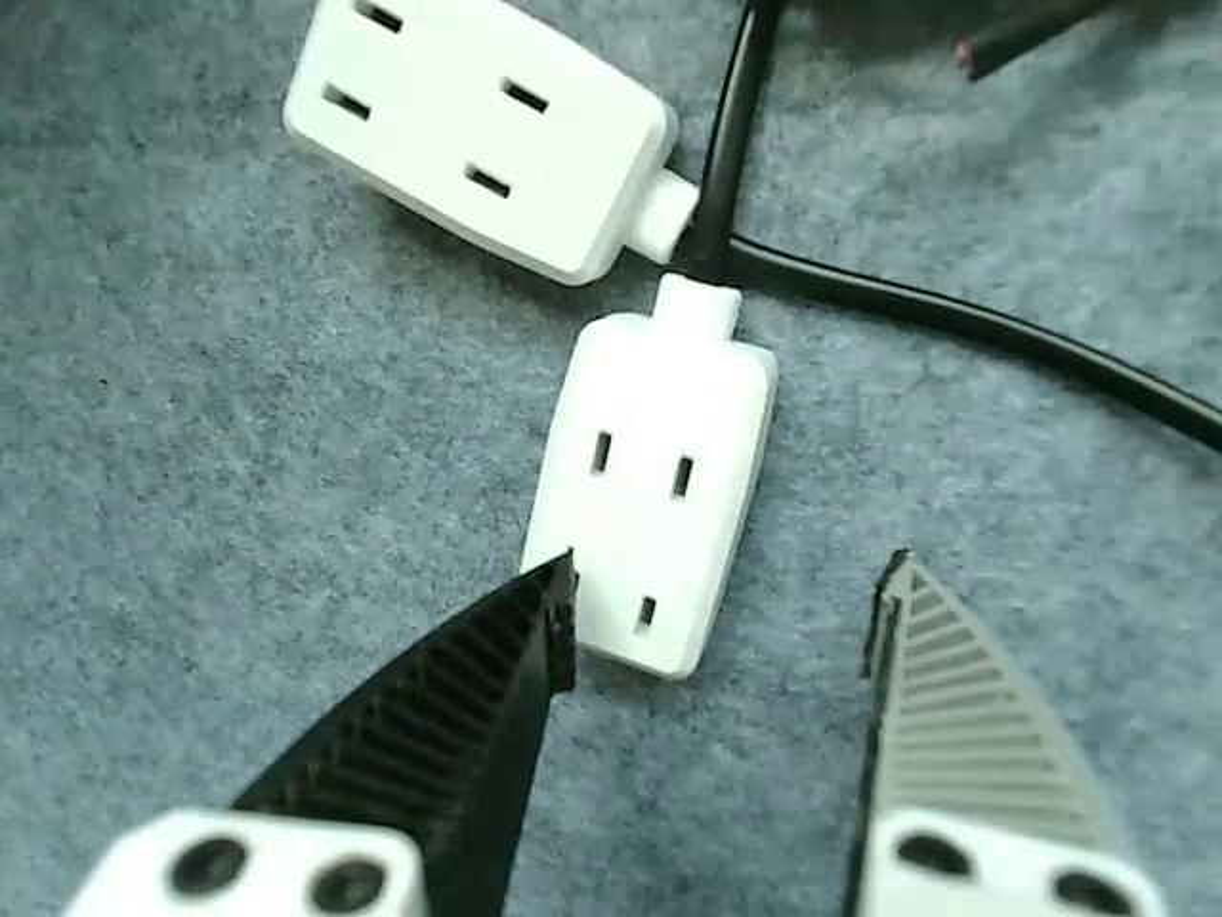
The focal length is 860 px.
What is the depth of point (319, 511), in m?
0.17
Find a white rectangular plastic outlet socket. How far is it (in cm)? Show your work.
Pixel: (659, 480)
Endpoints: (600, 652), (699, 283)
Apparent size = √((699 − 600)² + (652 − 283)²) = 382 px
Physical size ≈ 6.0 cm
Depth = focal length × physical size ÷ apparent size = 860 × 6.0 ÷ 382 = 13.5 cm
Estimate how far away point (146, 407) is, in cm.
17.3
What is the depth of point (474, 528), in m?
0.15
